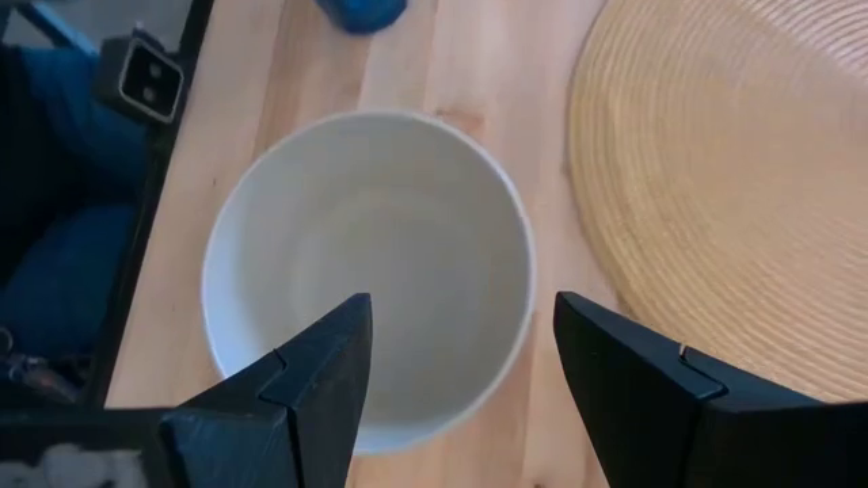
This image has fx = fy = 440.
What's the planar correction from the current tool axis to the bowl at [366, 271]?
left 5.2 centimetres and down 6.0 centimetres
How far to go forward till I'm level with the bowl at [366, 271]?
15.9 centimetres
